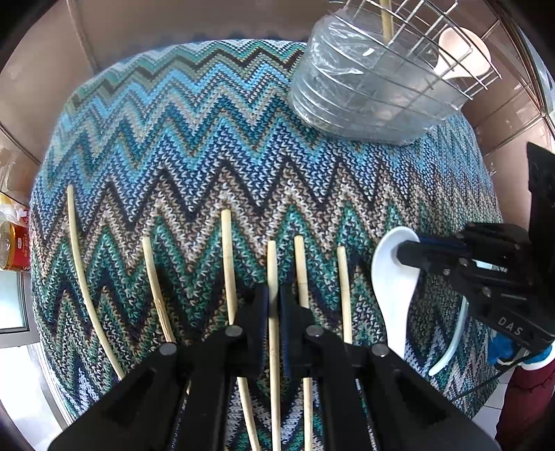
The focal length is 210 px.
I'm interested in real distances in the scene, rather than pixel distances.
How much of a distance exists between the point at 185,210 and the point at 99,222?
0.215ft

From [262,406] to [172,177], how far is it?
16.0cm

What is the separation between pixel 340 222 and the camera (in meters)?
0.14

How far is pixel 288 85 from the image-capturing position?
16.2 centimetres

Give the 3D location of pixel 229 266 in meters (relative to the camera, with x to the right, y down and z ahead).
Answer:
(-0.025, 0.018, 0.117)

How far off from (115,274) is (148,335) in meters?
0.04

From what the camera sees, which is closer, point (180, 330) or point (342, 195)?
point (180, 330)

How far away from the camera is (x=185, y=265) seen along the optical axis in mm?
116

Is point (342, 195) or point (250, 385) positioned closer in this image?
point (250, 385)

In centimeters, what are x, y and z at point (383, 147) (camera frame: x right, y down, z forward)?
(9.9, -7.8, 16.4)

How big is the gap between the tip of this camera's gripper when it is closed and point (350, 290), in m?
0.05

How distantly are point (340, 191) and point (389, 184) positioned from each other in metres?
0.05

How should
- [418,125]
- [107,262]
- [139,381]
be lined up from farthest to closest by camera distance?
1. [418,125]
2. [107,262]
3. [139,381]

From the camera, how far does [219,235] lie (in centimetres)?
12.4

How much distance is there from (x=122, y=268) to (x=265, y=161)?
0.12 meters

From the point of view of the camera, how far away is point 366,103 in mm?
113

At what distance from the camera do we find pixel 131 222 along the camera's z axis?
0.11m

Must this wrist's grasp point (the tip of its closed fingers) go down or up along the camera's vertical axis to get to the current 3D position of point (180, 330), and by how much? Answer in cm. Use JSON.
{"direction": "down", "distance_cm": 2.2}

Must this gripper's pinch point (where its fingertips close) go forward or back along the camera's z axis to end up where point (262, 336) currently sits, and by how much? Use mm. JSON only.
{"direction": "back", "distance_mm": 54}

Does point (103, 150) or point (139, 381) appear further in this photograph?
point (103, 150)

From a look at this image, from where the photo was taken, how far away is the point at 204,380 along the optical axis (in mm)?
51

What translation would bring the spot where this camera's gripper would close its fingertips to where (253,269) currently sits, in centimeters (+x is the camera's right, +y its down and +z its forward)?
(-1.2, -1.4, -0.7)

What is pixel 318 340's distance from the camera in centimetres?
7.1

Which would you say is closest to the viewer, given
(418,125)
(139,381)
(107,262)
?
(139,381)

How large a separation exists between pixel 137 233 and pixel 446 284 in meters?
0.26

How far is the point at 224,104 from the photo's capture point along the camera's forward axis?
5.68 inches

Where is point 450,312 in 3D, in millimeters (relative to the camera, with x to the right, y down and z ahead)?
(172, 77, 145)
